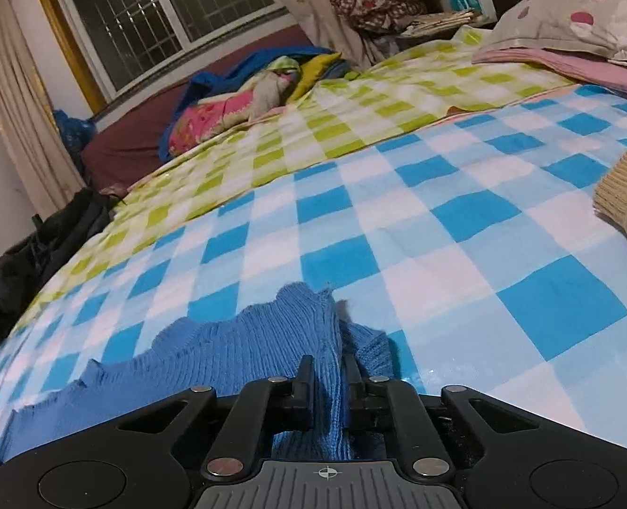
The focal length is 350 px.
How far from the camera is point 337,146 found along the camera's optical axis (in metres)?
0.476

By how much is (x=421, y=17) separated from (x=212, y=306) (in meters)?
1.515

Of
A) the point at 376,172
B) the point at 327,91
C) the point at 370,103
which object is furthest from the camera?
the point at 327,91

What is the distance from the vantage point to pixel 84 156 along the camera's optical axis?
1865 millimetres

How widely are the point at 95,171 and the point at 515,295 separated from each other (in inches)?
93.25

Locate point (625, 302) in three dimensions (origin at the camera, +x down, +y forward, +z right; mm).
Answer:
(20, 121, 154)

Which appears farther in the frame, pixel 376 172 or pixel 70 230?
pixel 70 230

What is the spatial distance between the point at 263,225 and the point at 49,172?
216.2 centimetres

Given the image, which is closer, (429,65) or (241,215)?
(241,215)

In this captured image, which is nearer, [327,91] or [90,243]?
[90,243]

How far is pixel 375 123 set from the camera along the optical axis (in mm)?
506

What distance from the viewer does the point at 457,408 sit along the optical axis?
0.072 metres

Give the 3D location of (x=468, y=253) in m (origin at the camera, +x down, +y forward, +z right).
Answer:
(-0.002, 0.207, 0.097)

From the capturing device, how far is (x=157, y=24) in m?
1.780

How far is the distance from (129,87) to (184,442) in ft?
7.911

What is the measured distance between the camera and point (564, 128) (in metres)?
0.306

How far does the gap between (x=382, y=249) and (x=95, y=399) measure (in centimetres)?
22.3

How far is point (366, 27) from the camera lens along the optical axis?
1502mm

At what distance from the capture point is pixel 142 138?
5.962ft

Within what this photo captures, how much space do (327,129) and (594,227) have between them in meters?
0.464

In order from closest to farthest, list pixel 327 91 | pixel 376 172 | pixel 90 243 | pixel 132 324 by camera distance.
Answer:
1. pixel 132 324
2. pixel 376 172
3. pixel 90 243
4. pixel 327 91

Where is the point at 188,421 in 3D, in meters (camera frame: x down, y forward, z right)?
(0.036, 0.068, -0.028)

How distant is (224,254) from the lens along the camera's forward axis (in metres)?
0.342
